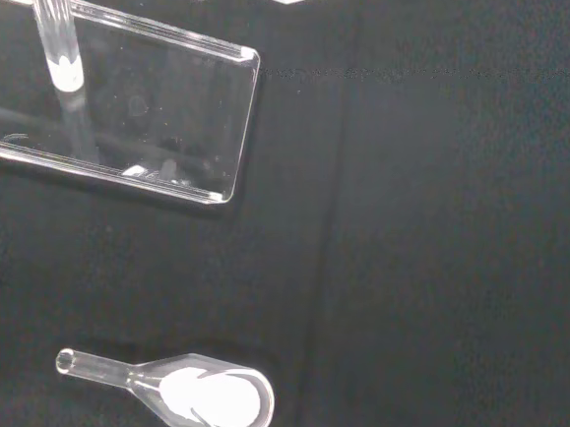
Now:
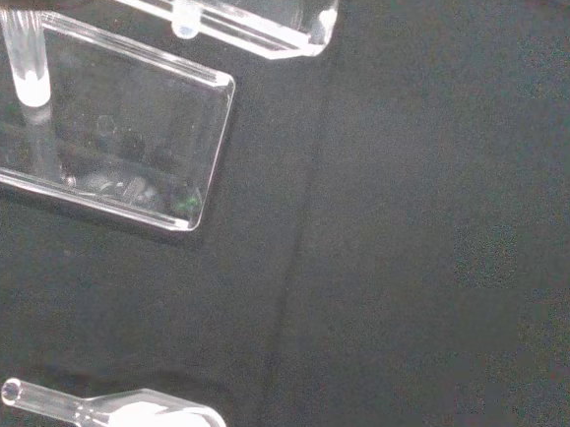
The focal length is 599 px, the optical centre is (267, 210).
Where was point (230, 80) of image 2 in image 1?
[255, 54]
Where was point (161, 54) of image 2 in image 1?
[187, 34]
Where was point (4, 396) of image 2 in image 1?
[59, 366]
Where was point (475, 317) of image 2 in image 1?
[514, 274]
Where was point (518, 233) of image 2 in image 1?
[554, 188]
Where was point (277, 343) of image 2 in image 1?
[316, 307]
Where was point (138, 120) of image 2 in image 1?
[168, 99]
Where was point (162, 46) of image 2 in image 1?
[188, 26]
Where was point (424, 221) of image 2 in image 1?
[457, 182]
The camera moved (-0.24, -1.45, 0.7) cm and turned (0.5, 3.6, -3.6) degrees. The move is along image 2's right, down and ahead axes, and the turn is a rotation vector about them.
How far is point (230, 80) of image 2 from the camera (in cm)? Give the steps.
In image 1: (255, 54)
Lens distortion: small
With the camera's turn undone = (255, 54) rotated by (-0.5, -3.6, 3.6) degrees = (227, 58)
Parallax in y = 58 - 80 = -22 px
Pixels from centre = 58 - 210 = -152 px
Depth = (focal length × move down - pixels from centre × move ahead) / parallax = (599 × (-1.45) - (-152) × 0.7) / (-22) = (-868.55 - (-106.4)) / (-22) = -762.15 / (-22) = 34.6 cm
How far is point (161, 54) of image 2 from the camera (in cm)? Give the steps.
In image 1: (187, 34)
Lens distortion: small
With the camera's turn undone = (187, 34) rotated by (-0.5, -3.6, 3.6) degrees = (160, 32)
Parallax in y = 32 - 54 = -22 px
Pixels from centre = 32 - 210 = -178 px
Depth = (focal length × move down - pixels from centre × move ahead) / parallax = (599 × (-1.45) - (-178) × 0.7) / (-22) = (-868.55 - (-124.6)) / (-22) = -743.95 / (-22) = 33.8 cm
